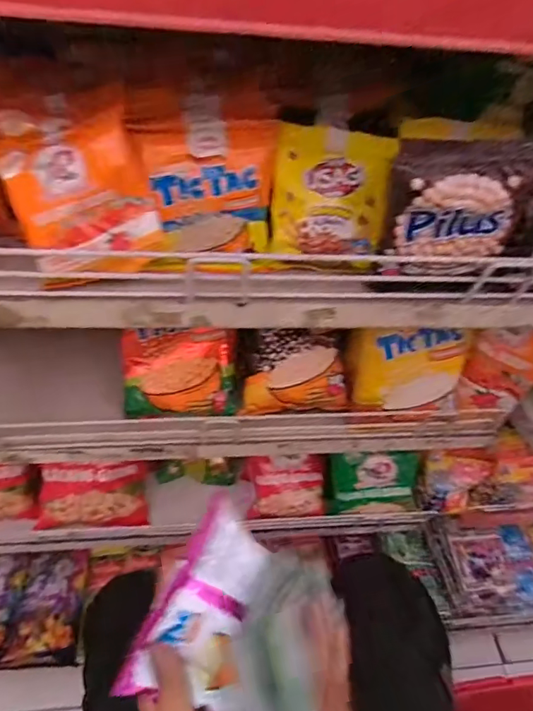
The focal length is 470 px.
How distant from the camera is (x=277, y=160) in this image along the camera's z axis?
13.81 inches

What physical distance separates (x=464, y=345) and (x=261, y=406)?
8.69 inches

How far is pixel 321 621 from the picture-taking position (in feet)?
1.104

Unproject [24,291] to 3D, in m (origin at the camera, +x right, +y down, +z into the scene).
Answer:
(-0.173, -0.046, 0.335)

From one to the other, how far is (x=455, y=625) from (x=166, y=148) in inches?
37.34

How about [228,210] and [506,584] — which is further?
[506,584]

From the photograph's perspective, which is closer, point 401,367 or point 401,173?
point 401,173

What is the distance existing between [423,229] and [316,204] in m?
0.078

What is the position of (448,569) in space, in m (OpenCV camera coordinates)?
(0.327, 0.385, 0.840)

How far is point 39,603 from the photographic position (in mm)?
766

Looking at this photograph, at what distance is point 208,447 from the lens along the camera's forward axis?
51.2cm

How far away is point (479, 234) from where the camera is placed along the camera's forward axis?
1.097 feet

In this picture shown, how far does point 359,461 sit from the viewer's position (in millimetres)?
653

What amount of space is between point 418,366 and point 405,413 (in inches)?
2.16

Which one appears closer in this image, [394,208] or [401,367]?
[394,208]

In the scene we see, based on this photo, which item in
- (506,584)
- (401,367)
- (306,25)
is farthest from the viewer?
(506,584)

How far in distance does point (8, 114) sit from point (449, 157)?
30.1 centimetres

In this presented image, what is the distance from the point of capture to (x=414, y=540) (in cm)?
90.7

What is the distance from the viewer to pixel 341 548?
83.8 centimetres

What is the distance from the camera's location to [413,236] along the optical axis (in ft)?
1.088

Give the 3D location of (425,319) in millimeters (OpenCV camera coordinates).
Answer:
(130, -29, 390)

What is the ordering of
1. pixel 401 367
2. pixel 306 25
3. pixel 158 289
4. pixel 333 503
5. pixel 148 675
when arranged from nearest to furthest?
1. pixel 306 25
2. pixel 148 675
3. pixel 158 289
4. pixel 401 367
5. pixel 333 503

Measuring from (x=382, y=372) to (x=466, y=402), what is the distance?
119 millimetres
